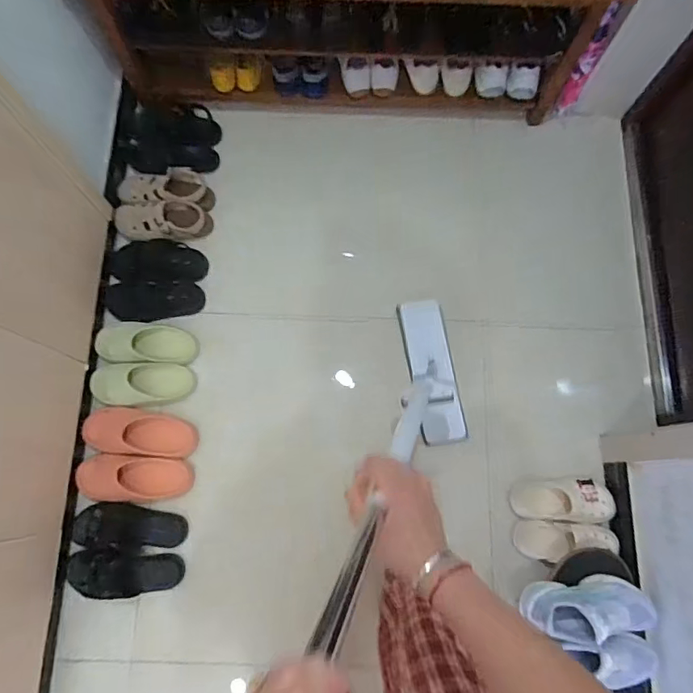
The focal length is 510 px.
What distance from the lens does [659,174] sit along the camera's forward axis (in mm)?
1287

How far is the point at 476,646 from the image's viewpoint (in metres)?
0.410

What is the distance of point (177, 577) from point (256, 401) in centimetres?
42.7

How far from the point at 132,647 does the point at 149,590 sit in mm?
111

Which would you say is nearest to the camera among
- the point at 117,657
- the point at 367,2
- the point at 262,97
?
the point at 117,657

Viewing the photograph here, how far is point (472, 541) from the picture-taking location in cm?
117.0

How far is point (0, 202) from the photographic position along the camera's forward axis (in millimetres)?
873

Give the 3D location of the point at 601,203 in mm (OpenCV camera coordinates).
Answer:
(701, -392, 1397)

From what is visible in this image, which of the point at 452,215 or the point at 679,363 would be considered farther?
the point at 452,215

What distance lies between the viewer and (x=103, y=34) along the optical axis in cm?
120.2

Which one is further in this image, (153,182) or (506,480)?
(153,182)

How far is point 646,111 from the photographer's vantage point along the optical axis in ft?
4.193

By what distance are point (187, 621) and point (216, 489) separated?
0.922ft

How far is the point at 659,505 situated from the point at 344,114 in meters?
1.188

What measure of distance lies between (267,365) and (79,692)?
788 millimetres

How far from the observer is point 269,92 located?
1.352 m

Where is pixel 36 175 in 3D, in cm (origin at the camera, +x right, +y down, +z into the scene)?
(-58.5, -32.3, 95.9)

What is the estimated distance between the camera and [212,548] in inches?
45.87

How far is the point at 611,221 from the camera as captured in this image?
1374mm

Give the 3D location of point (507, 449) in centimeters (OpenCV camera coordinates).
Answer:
(37.2, 23.8, 117.4)

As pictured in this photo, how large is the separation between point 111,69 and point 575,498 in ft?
4.910

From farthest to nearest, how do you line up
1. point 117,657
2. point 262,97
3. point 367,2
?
point 262,97
point 367,2
point 117,657

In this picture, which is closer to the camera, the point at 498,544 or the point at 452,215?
the point at 498,544
